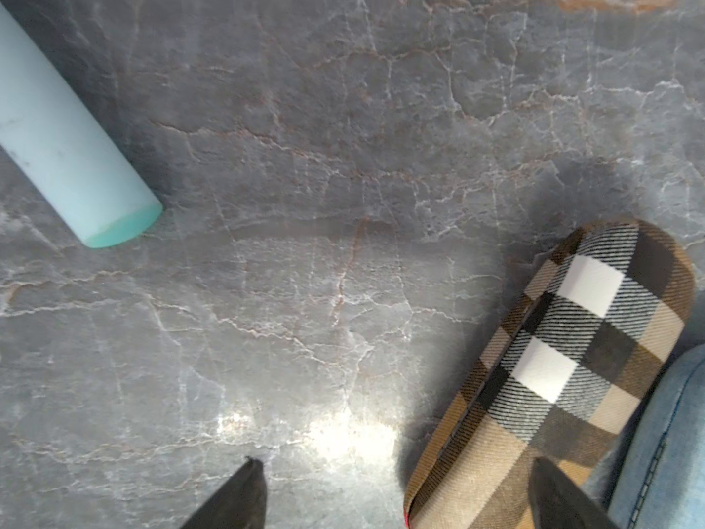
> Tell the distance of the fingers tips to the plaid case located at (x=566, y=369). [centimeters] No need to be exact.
7 centimeters
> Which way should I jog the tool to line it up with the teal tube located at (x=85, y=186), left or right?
left
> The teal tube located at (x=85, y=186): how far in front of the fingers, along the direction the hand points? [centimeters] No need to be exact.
4 centimeters
